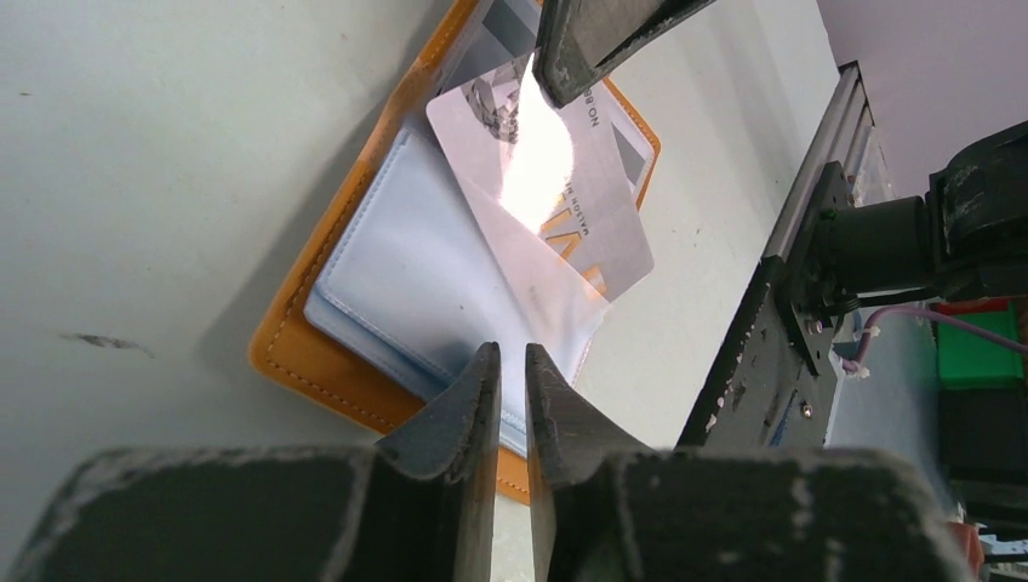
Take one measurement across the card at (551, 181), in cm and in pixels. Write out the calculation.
Actual size: about 8.8 cm
Edge pixels: (497, 68), (609, 300)
Size in pixels = sqrt((609 - 497)^2 + (300 - 68)^2) = 258 px
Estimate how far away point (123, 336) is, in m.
0.10
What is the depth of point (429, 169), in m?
0.15
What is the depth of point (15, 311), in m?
0.09
